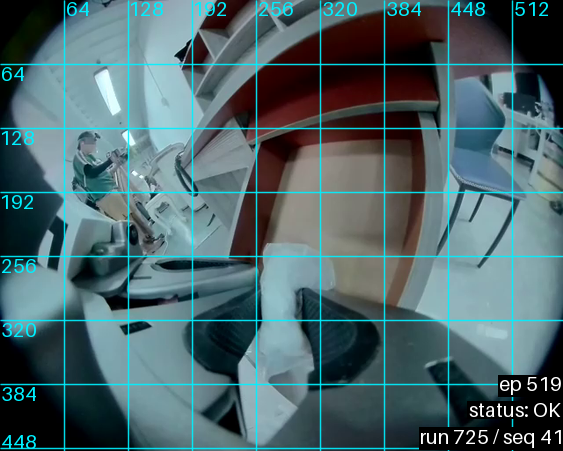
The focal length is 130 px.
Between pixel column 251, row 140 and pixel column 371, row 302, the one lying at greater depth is pixel column 251, row 140.
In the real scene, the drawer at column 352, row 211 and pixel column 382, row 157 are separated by 2.8 inches, point to point.
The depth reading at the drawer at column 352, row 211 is 5.2 inches.
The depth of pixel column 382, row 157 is 4.6 inches.
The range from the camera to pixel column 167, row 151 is 40.3 inches.
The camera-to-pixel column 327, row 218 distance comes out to 5.9 inches.
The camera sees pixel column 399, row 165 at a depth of 4.1 inches.
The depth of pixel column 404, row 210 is 3.9 inches.
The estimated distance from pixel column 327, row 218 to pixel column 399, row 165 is 3.9 inches.
